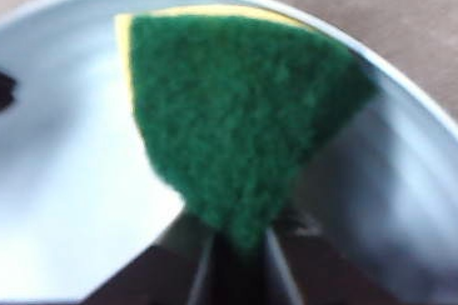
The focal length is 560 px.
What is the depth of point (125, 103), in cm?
18.3
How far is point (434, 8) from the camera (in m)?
0.347
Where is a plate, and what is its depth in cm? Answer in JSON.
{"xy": [25, 203], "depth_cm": 17.9}
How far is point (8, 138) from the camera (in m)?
0.176
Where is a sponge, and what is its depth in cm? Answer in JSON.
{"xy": [240, 90], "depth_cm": 10.9}
